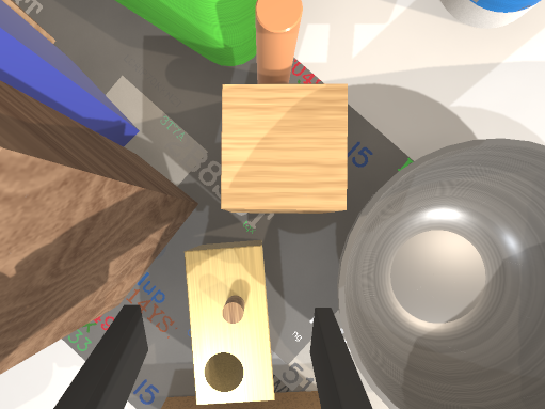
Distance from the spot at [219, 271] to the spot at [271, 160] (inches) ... 2.5 inches
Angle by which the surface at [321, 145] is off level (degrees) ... 0°
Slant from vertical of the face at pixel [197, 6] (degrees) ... 0°
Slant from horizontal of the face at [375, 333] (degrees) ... 45°
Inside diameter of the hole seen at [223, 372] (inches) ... 0.8 inches
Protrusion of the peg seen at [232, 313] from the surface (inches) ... 0.5 inches
